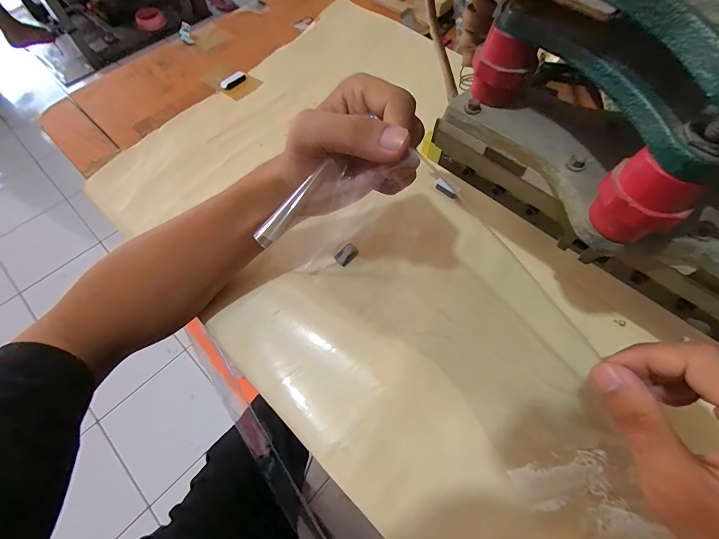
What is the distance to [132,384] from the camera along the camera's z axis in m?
1.088

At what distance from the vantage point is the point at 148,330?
0.923 ft

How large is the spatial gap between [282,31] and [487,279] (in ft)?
1.718

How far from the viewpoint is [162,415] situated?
40.80 inches

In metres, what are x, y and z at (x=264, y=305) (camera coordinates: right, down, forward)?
(-0.086, 0.033, 0.302)

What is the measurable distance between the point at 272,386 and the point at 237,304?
0.272 ft

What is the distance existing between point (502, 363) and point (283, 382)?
0.182m

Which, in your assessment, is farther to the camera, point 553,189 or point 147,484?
point 147,484

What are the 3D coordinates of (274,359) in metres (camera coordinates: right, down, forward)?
(-0.073, 0.076, 0.283)

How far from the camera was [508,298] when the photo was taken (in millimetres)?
303

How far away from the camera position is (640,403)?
0.165 m

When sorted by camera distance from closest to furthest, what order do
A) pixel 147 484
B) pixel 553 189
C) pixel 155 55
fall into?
pixel 553 189 < pixel 155 55 < pixel 147 484

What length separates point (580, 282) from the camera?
0.314 m

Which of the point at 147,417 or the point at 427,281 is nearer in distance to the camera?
the point at 427,281

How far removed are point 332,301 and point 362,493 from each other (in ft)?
0.491

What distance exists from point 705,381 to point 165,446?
1.216m

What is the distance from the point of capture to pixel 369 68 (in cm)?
49.4

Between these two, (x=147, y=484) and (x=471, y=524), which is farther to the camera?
(x=147, y=484)

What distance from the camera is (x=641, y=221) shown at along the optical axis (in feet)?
0.529

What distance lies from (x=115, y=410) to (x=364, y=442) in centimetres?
115.8

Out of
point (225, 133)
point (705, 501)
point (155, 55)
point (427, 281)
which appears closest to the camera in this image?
point (705, 501)

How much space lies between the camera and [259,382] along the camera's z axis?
0.904 feet

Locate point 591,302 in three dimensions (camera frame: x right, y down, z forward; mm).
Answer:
(208, 30, 299)
